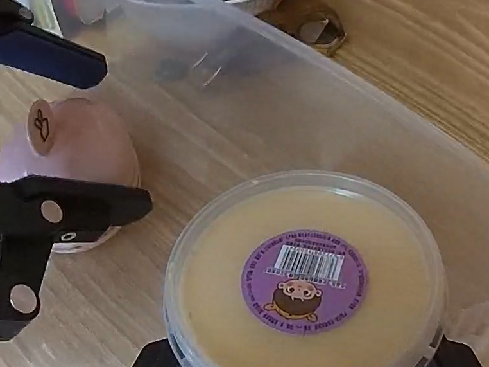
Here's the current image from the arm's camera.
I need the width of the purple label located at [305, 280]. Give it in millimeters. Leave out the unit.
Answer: 29
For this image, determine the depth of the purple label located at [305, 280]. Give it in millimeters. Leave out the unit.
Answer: 90
